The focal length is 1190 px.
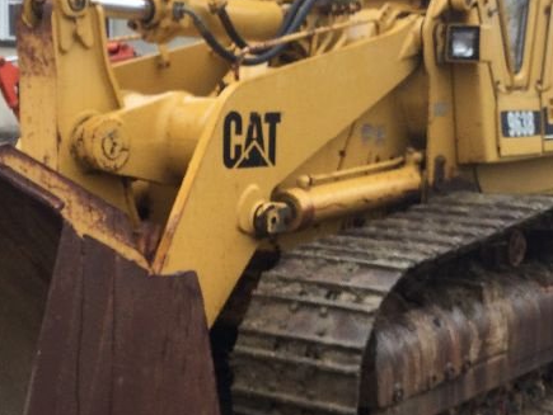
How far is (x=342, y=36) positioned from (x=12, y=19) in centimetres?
1081

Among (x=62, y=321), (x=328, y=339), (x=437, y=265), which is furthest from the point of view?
(x=437, y=265)

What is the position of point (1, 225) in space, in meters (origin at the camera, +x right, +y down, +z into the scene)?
(-0.67, 0.04, 2.89)

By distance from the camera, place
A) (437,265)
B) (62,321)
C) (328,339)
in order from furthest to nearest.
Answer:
(437,265), (328,339), (62,321)

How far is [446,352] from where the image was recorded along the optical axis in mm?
4366

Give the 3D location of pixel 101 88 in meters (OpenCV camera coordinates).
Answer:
(-0.60, -0.41, 4.06)

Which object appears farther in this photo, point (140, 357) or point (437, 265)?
point (437, 265)

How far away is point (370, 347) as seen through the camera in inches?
156

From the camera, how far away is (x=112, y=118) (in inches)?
158

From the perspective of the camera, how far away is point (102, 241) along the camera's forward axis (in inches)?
105

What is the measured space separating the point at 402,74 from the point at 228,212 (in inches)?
47.6

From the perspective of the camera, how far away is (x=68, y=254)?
260 cm

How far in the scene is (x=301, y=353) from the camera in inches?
151

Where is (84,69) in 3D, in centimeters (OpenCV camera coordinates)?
(-64, -46, 397)

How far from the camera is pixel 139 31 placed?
15.7 ft

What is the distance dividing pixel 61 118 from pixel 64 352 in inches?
58.2

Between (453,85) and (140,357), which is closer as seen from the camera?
(140,357)

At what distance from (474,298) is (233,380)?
4.13 ft

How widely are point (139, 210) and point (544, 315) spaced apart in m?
1.86

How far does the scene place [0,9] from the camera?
14.9 meters

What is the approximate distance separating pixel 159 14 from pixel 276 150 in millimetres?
808

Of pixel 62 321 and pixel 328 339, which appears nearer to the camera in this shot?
pixel 62 321

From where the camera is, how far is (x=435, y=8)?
487 cm
